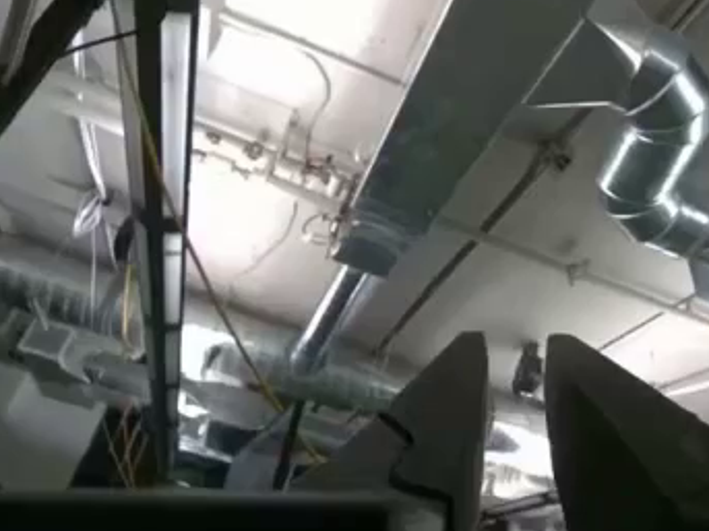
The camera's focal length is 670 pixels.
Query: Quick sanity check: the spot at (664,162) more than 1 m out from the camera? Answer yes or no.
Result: yes
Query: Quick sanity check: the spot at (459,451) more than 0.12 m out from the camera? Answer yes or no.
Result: no
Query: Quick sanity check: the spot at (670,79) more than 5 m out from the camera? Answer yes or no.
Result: no
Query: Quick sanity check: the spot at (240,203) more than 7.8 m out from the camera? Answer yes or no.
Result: no
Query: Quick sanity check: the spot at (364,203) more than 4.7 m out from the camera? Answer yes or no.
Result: no
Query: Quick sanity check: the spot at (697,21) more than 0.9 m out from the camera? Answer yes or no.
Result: yes
